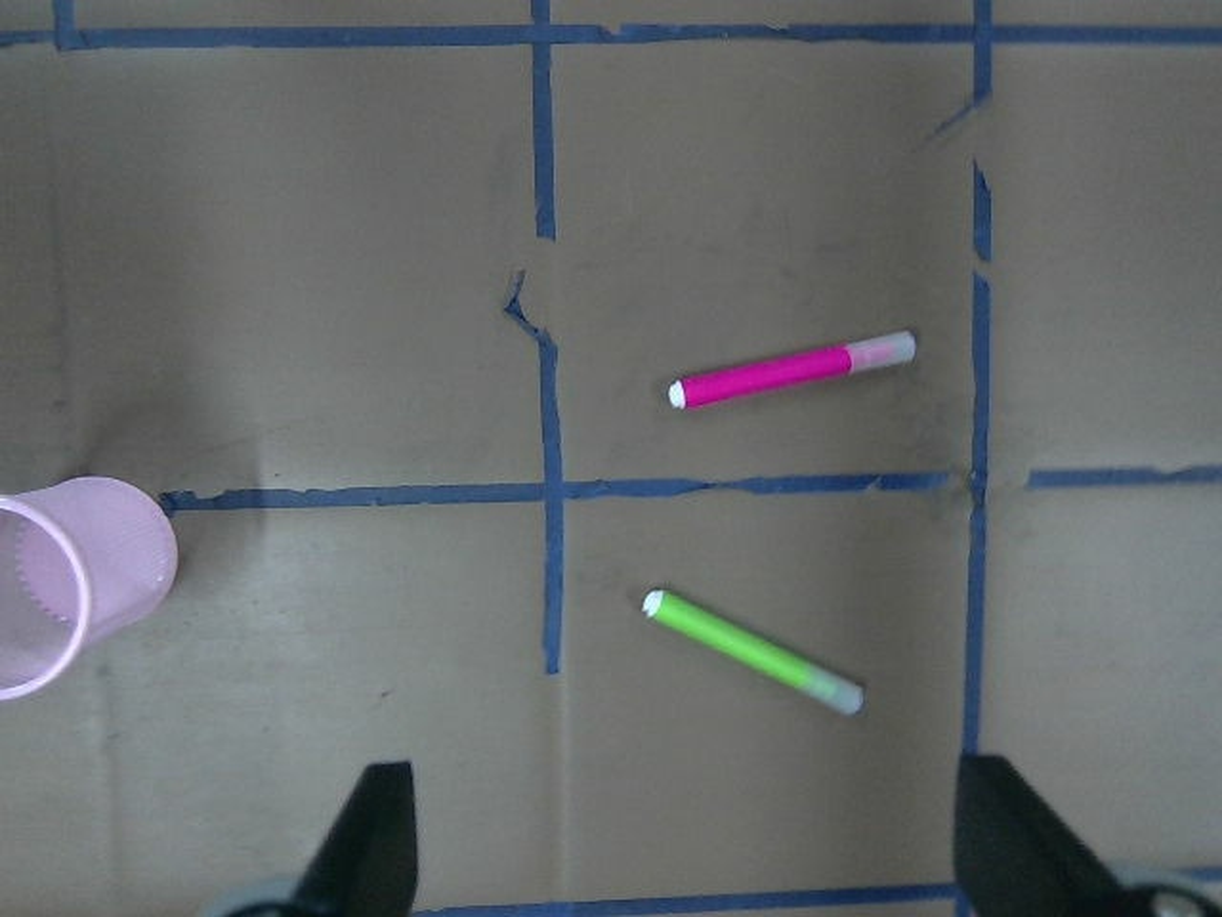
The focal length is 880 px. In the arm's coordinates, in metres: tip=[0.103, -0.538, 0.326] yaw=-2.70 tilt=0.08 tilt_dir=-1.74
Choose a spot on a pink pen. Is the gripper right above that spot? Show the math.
Pink pen: pixel (701, 390)
Going straight down, the gripper lands at: (610, 551)
Error right in the picture ≈ 0.050 m
Error up in the picture ≈ 0.087 m
Picture right, in the arm's axes = (cos(yaw), sin(yaw)) = (cos(-2.70), sin(-2.70)) = (-0.904, -0.427)
Picture up, in the arm's axes = (-sin(yaw), cos(yaw)) = (0.427, -0.904)
Move = error right * picture right + error up * picture up = 0.050 * (-0.904, -0.427) + 0.087 * (0.427, -0.904) = (-0.008, -0.100) m
New position = tip + move = (0.103, -0.538) + (-0.008, -0.100) = (0.095, -0.638) m
Length of the move = sqrt((-0.008)^2 + (-0.100)^2) = 0.100 m
Lined up (within 0.02 m)? 0.100 >= 0.02, so no
